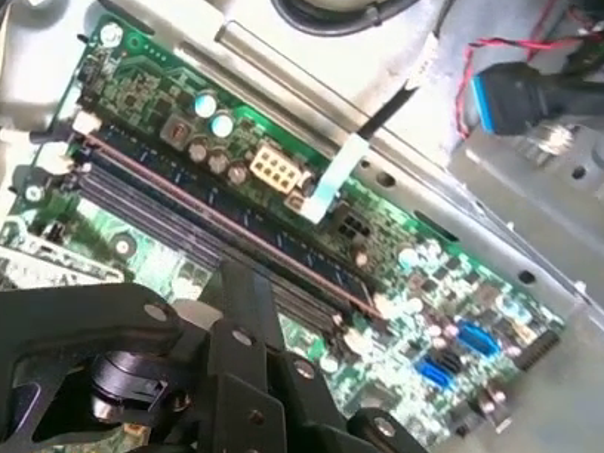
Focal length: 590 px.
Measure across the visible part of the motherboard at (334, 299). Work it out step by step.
Physical size ≈ 23.5 cm
Endpoints: (66, 164), (515, 390)
Apparent size = sqrt((515 - 66)^2 + (390 - 164)^2) = 503 px
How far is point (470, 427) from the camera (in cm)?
29.3
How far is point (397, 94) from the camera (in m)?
0.223
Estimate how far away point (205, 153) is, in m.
0.228
